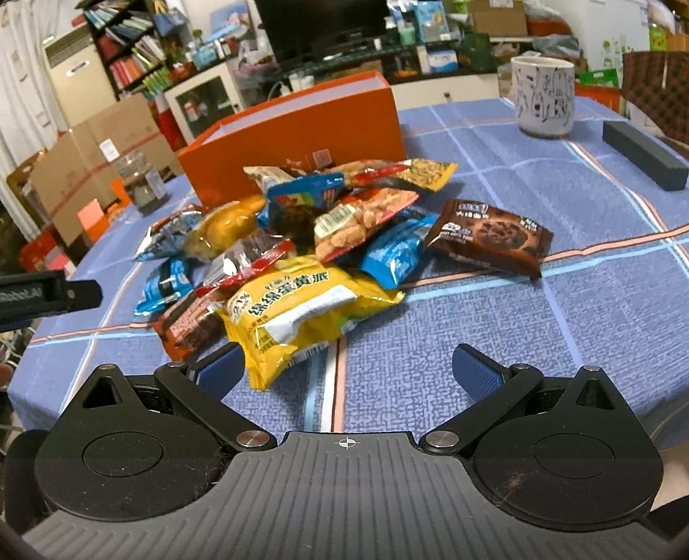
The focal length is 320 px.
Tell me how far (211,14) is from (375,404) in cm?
248.3

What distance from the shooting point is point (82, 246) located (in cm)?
129.6

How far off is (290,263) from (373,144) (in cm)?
20.1

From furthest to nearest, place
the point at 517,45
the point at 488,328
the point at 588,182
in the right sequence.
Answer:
the point at 517,45
the point at 588,182
the point at 488,328

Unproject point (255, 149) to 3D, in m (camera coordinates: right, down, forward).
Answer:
(-0.113, -0.141, 0.349)

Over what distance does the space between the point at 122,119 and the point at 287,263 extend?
1.795m

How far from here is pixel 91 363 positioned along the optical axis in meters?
0.258

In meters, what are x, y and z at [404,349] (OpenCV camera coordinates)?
(0.032, 0.049, 0.193)

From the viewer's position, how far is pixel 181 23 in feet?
4.676

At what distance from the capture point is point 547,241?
0.216m

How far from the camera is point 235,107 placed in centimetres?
157.1

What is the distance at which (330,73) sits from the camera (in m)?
1.465

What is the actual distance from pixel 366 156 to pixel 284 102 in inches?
8.12

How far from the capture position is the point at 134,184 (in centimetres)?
50.0

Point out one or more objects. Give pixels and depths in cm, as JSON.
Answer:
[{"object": "mug", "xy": [544, 97], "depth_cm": 31.1}, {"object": "yellow packet", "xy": [297, 310], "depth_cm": 18.4}]

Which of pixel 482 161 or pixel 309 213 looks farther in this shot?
pixel 482 161

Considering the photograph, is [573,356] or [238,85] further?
[238,85]

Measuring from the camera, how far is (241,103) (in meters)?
1.551
